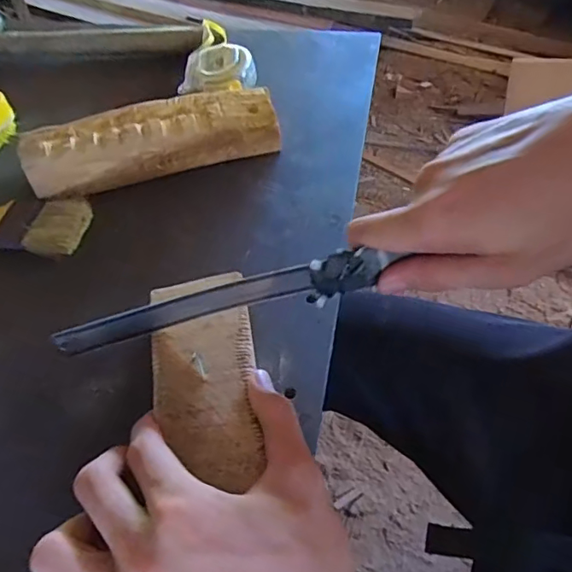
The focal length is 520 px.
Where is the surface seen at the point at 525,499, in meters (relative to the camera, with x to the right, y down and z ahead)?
(0.189, 0.168, 0.406)

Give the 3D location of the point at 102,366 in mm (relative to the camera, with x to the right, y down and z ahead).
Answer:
(-110, 48, 310)

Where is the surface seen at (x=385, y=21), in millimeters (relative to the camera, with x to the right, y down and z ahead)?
(379, -1008, 1966)

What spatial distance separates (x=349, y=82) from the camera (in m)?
0.504

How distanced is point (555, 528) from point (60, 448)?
358 millimetres

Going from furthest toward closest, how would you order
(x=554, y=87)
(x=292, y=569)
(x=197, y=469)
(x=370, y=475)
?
(x=554, y=87), (x=370, y=475), (x=197, y=469), (x=292, y=569)

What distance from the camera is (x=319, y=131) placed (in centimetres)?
45.8

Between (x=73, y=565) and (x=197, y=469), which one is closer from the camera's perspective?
(x=73, y=565)

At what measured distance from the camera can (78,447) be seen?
282 millimetres

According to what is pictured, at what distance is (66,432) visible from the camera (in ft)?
0.949

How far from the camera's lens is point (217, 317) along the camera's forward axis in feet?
0.976

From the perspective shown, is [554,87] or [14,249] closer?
[14,249]

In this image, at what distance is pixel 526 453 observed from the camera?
42.1 cm

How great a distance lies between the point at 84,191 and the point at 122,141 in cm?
5.3

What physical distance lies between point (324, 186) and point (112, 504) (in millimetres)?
281

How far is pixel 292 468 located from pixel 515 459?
27.7cm

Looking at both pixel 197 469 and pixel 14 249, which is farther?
pixel 14 249

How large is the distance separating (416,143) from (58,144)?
146.7 cm

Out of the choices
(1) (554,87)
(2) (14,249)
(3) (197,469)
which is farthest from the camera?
(1) (554,87)

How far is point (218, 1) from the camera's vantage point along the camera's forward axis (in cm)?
216.5

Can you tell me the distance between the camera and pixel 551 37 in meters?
1.877

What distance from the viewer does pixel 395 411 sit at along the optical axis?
479 mm

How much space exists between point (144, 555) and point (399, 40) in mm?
2159
